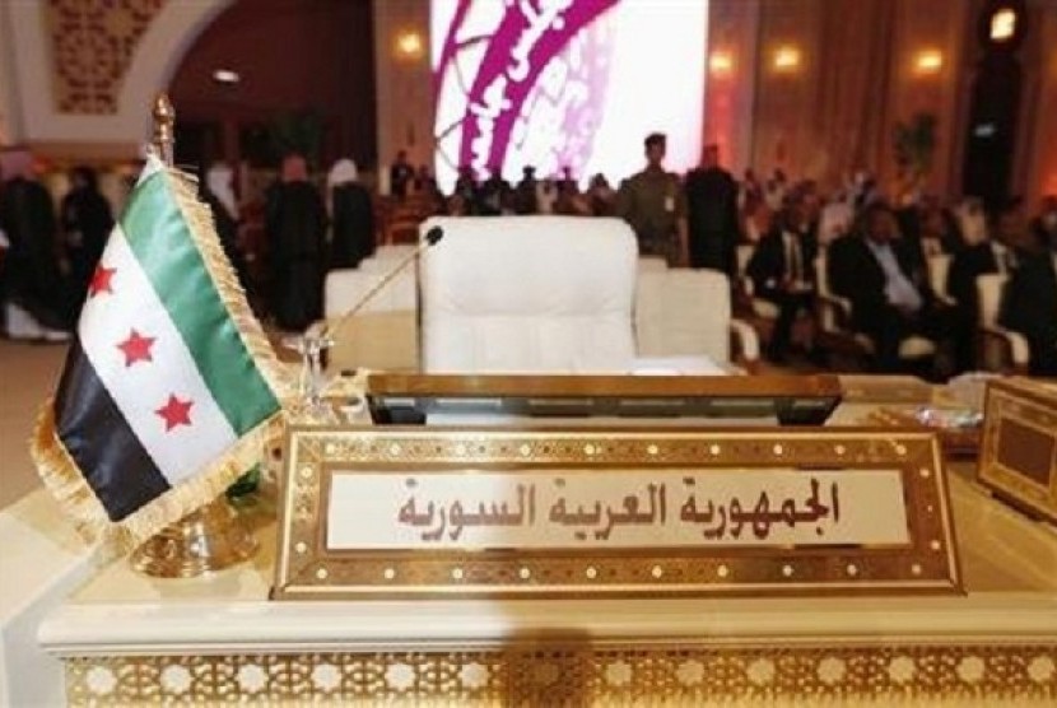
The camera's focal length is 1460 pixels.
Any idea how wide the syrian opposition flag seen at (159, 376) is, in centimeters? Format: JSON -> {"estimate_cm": 16.2}
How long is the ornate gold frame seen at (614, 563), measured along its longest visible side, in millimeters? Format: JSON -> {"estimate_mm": 506}
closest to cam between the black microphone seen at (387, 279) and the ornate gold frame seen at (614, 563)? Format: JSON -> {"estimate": "ornate gold frame"}
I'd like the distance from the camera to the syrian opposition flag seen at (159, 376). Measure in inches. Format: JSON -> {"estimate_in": 43.4}
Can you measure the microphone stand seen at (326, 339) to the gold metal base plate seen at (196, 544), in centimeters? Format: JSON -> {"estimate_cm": 27.8}
